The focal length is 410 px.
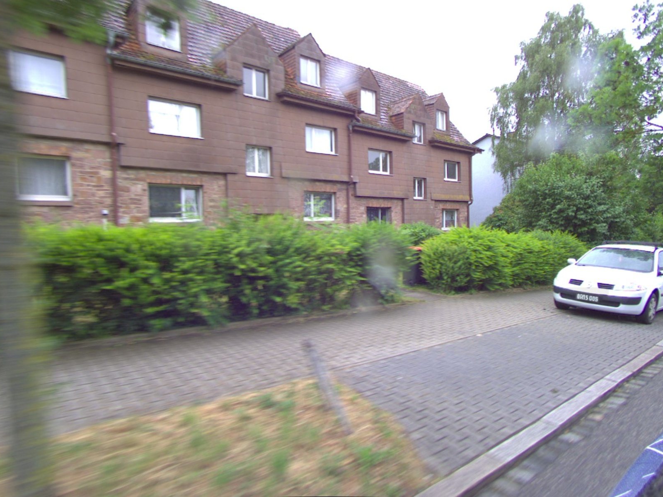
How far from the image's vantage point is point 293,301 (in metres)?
7.03

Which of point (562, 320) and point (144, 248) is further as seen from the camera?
point (562, 320)

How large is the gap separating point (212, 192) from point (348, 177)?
618 centimetres

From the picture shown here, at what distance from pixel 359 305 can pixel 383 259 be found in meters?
0.98

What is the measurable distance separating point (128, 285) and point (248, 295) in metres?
1.67

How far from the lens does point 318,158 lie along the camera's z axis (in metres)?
16.7

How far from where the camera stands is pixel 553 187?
17709mm

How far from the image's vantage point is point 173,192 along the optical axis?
13.7 meters

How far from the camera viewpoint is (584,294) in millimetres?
8159

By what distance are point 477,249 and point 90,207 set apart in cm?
1061

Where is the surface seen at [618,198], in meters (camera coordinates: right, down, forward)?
(12.15, -2.06, 17.49)

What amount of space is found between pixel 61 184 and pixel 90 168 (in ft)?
2.96

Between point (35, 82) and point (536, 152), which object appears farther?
point (536, 152)

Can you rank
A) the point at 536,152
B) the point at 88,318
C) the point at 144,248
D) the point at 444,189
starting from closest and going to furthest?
the point at 144,248, the point at 88,318, the point at 444,189, the point at 536,152

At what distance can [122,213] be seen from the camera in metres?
12.2

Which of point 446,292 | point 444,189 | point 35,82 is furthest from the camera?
point 444,189

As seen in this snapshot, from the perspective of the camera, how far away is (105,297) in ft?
17.6

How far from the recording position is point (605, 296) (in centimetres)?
781

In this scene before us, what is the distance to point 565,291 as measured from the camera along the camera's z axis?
8.53 meters

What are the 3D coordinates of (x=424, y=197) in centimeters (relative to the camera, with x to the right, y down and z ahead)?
(483, -254, 2142)

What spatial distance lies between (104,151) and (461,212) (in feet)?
61.5

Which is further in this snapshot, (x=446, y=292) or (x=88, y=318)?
(x=446, y=292)

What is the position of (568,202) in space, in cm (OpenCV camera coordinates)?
(987, -183, 1719)
